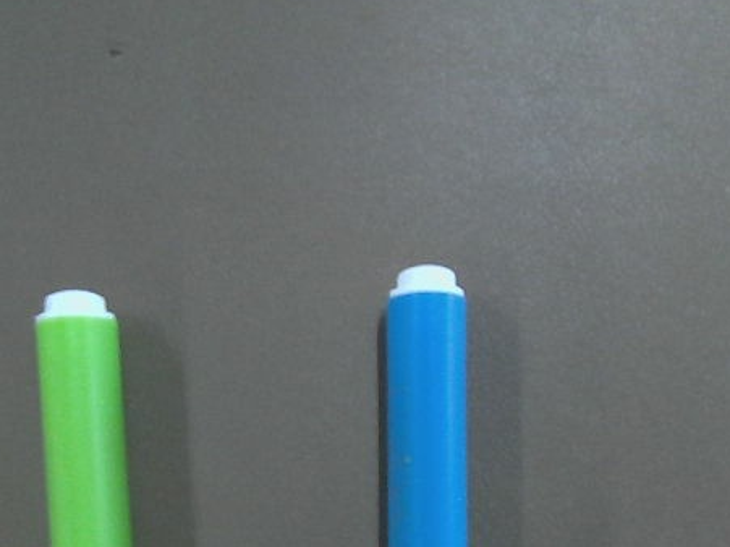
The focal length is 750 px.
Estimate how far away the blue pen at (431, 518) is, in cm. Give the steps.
Actual span ≈ 1.4 cm
Edges: (389, 519), (465, 518)
Span in pixels = √((465 - 389)² + (519 - 518)²) = 76 px
Depth = focal length × actual span / span in pixels = 750 × 1.4 / 76 = 13.8 cm
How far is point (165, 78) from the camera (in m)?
0.164
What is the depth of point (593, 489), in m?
0.154
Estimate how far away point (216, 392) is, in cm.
15.8
